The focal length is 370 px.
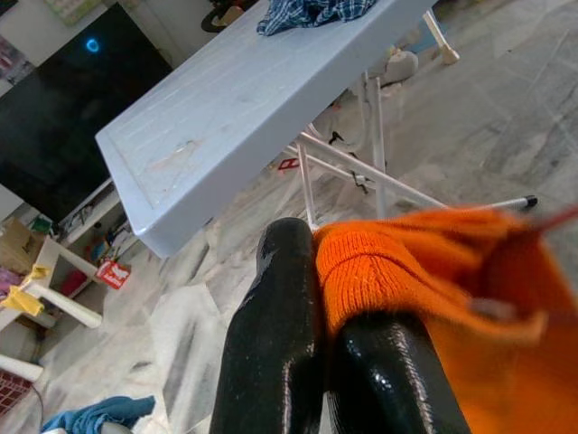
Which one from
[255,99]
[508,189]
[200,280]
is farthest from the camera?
[200,280]

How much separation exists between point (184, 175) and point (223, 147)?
57 millimetres

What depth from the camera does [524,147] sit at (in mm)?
1089

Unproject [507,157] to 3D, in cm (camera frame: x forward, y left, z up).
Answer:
(109.9, -64.9, 17.8)

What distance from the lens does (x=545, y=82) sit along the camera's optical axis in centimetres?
122.0

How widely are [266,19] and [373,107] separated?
268 millimetres

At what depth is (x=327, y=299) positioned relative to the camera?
0.063 m

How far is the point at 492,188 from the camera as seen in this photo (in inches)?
41.59

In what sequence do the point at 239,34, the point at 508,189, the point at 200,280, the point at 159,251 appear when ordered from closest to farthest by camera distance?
the point at 159,251, the point at 239,34, the point at 508,189, the point at 200,280

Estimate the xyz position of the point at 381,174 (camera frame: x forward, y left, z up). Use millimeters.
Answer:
(786, -193, 90)

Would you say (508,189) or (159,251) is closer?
(159,251)

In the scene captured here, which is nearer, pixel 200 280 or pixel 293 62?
pixel 293 62

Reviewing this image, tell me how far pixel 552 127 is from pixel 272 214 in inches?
39.74

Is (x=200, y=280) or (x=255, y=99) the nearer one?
(x=255, y=99)

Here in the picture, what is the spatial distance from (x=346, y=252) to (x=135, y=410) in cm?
53.4

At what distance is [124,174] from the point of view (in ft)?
1.912

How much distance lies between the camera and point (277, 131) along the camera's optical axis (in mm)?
426

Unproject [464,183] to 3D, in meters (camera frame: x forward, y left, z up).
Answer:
(1.123, -0.532, 0.101)

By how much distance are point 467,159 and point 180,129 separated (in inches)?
37.80

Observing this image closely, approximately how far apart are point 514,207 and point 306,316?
1069mm

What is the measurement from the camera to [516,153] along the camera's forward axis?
3.585 feet

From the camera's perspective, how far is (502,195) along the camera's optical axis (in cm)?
102.1

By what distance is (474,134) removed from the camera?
123.9cm
